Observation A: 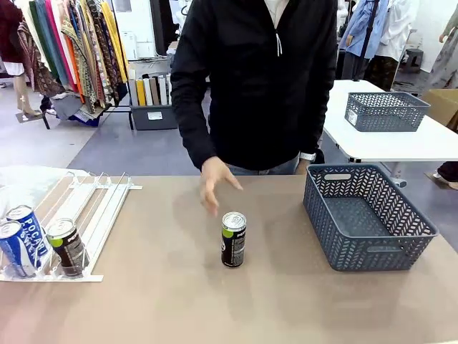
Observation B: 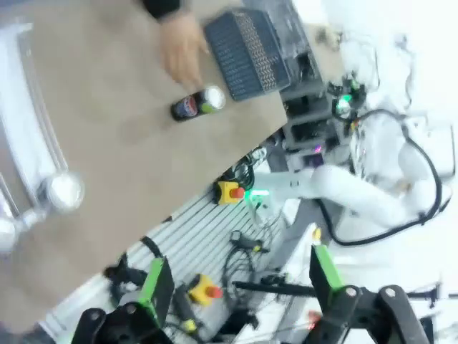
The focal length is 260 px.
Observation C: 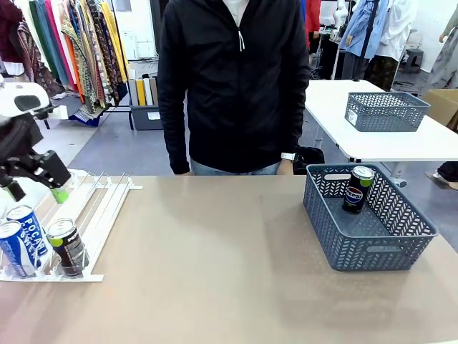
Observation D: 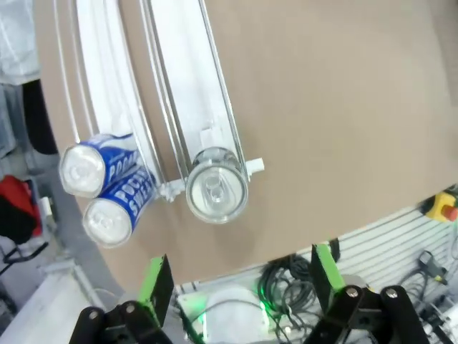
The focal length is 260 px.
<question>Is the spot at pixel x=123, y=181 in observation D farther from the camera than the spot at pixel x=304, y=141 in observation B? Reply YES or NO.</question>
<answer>NO</answer>
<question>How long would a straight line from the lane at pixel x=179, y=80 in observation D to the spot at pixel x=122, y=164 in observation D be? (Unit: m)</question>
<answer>0.144 metres</answer>
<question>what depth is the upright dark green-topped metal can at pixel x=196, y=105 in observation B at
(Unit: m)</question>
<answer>0.575 metres</answer>
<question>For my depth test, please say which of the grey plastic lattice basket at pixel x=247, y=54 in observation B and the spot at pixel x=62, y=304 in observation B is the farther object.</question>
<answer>the grey plastic lattice basket at pixel x=247, y=54 in observation B</answer>
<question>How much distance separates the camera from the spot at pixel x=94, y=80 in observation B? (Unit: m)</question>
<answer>0.459 metres</answer>
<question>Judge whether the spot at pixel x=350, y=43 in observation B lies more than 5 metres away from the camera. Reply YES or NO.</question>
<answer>NO</answer>
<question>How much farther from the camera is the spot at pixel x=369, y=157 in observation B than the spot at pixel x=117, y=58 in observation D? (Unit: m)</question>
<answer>2.468 metres</answer>
